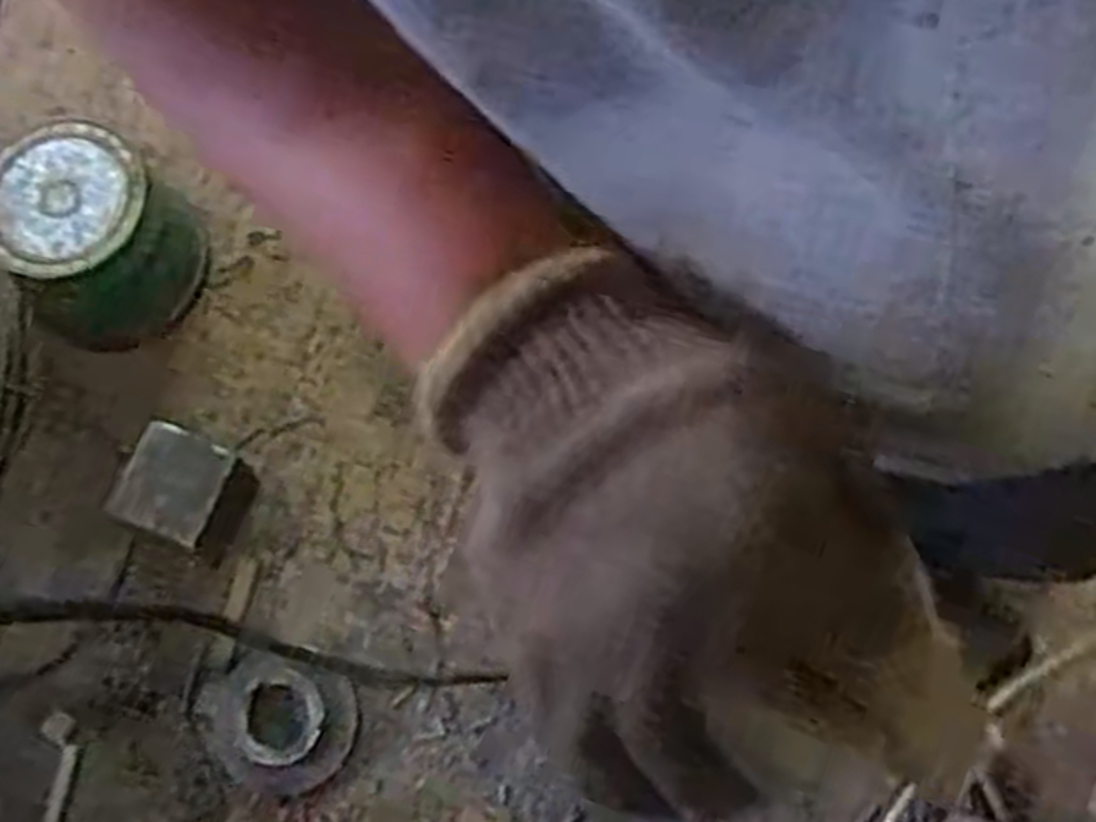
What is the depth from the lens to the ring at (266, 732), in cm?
116.1
